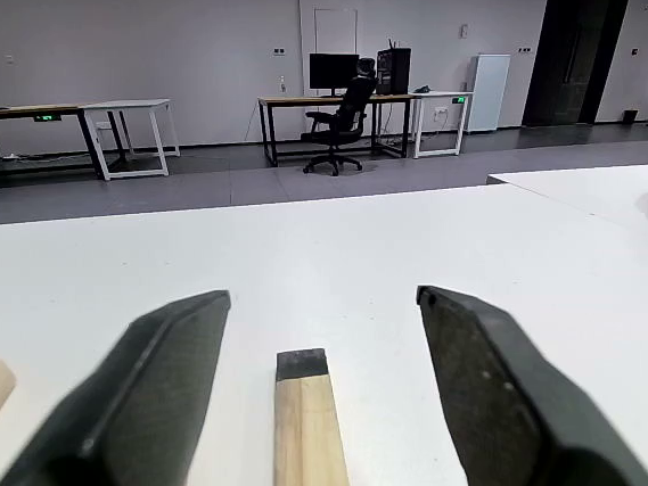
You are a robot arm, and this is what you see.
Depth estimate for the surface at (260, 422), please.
14.9 cm
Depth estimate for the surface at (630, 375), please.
17.1 cm
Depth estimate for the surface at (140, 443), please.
5.7 cm
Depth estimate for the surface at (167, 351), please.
6.6 cm
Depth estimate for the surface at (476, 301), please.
7.5 cm
